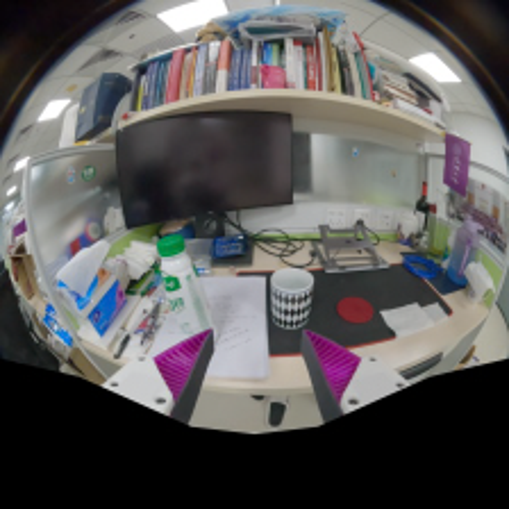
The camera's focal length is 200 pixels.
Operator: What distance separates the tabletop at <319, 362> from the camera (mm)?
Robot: About 96mm.
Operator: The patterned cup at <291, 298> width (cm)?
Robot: Close to 7.4cm.
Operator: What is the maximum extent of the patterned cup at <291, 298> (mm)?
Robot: That's around 116mm.
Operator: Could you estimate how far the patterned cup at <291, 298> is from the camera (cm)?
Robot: Estimated at 33.0cm.
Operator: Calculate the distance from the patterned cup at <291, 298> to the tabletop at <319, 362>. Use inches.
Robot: I get 9.3in.
